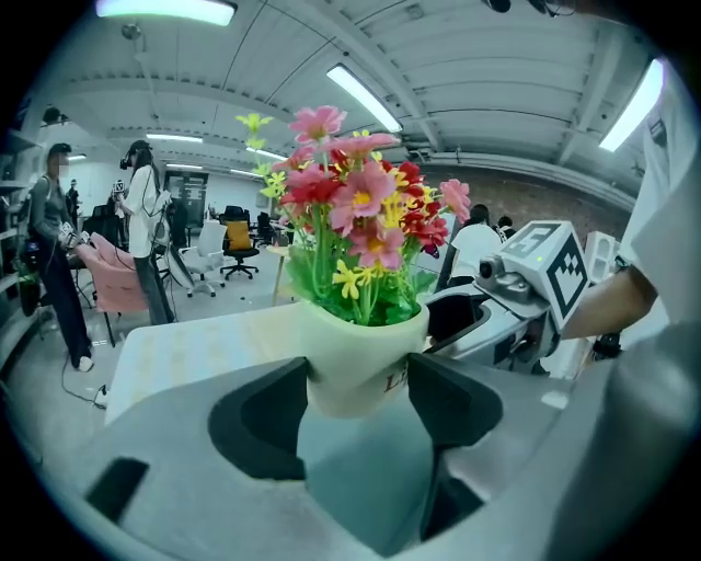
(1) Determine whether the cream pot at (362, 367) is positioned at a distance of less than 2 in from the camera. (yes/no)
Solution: no
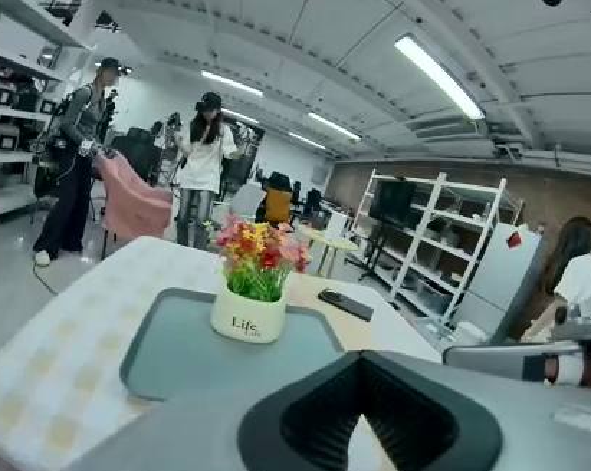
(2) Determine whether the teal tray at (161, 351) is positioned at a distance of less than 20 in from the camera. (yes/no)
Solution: yes
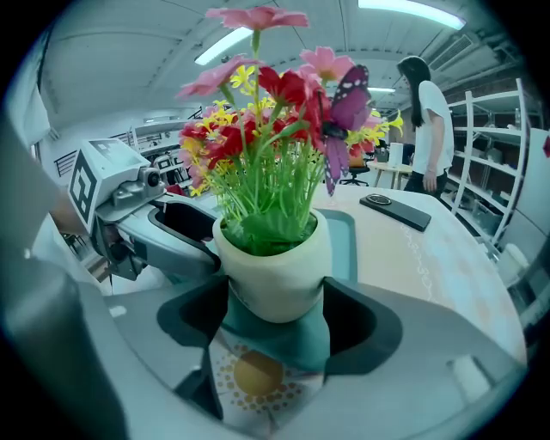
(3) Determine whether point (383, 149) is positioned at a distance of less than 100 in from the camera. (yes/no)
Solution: yes
